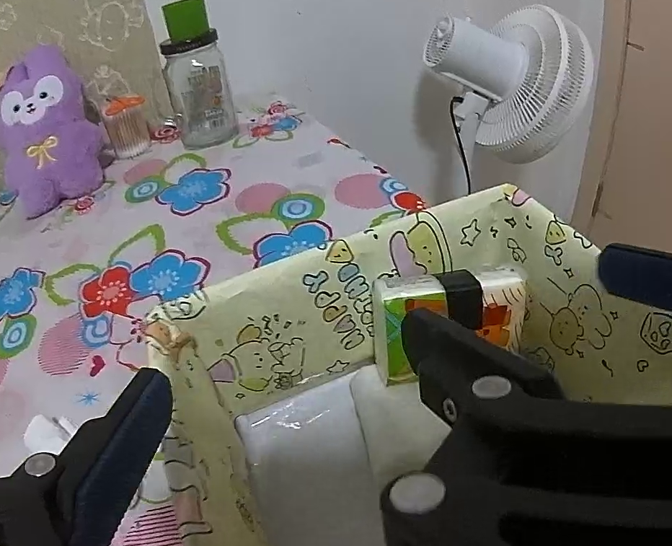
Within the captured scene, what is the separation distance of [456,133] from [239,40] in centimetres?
38.1

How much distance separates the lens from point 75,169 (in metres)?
0.458

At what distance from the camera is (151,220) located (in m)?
0.415

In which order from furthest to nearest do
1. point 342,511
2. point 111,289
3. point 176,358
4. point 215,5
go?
point 215,5
point 111,289
point 342,511
point 176,358

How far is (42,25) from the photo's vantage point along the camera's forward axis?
17.26 inches

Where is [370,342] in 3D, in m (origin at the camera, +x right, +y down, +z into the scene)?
(0.018, 0.037, 0.235)

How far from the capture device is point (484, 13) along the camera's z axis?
0.753m

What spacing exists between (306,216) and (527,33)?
1.767 ft

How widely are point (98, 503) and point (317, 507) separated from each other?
147 millimetres

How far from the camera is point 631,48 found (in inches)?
32.13

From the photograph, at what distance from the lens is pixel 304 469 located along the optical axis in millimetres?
211

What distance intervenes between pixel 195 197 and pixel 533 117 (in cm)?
50.5

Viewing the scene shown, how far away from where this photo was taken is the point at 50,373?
0.916ft

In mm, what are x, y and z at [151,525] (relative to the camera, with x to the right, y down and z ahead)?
(-98, 137, 197)

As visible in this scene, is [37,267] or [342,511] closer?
[342,511]

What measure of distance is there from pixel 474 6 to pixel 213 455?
0.888 m

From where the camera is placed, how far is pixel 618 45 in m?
0.849

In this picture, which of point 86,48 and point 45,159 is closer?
point 45,159

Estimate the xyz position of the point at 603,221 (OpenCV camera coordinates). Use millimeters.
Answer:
(804, -147, 1153)

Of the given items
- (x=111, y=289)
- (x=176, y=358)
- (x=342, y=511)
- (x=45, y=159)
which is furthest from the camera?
(x=45, y=159)

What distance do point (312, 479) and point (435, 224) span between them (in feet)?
0.462

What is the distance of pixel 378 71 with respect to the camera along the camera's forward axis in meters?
0.736

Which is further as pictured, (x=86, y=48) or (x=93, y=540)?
(x=86, y=48)
